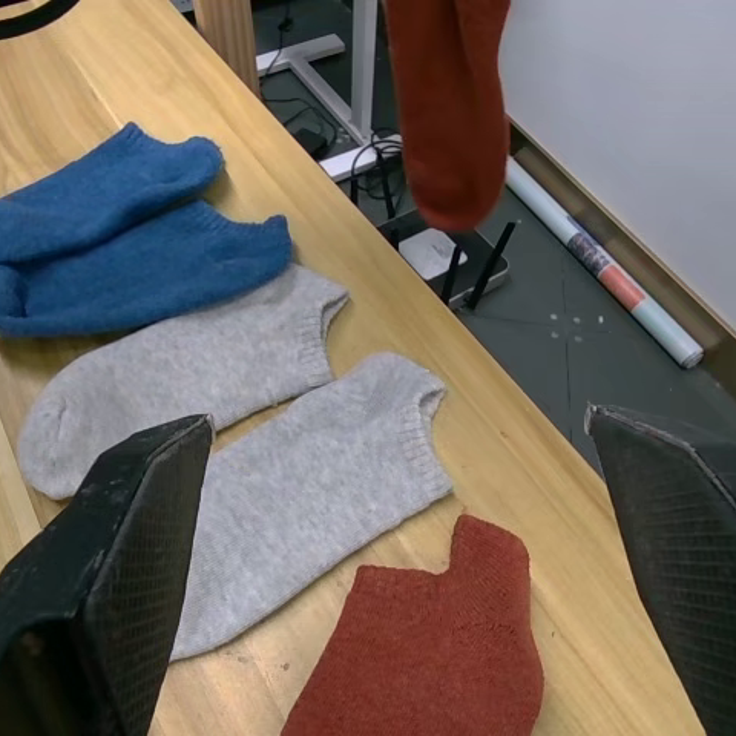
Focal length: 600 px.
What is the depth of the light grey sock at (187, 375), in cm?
31.1
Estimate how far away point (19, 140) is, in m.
0.44
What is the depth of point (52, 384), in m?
0.31
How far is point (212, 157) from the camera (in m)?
0.40
